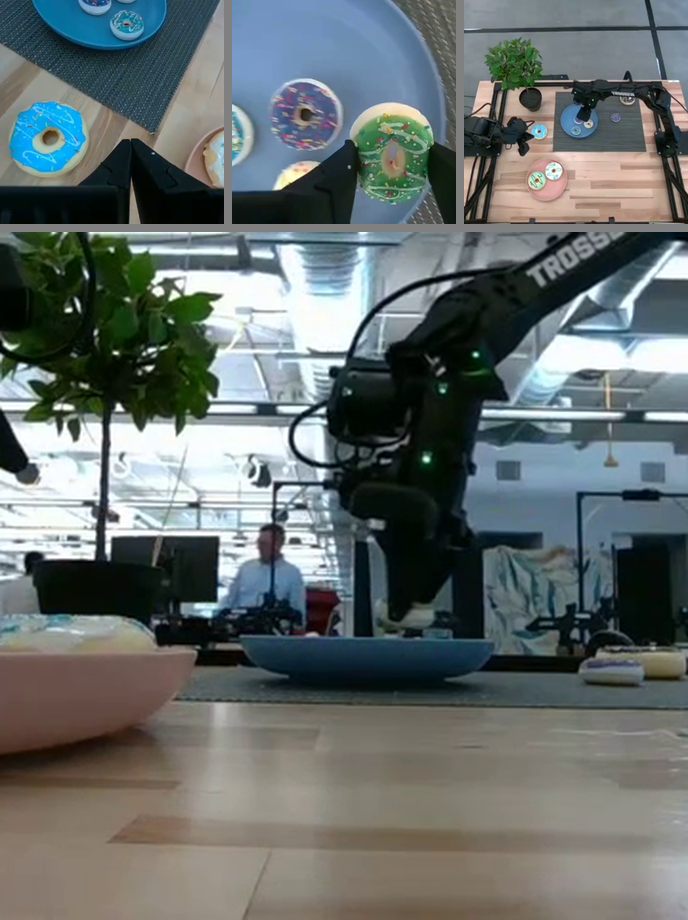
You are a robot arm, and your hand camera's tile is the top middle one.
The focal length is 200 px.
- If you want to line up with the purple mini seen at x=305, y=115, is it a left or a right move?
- left
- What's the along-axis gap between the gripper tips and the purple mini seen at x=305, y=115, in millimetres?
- ~23 mm
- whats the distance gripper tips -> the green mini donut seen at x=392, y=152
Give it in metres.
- ~0.015 m
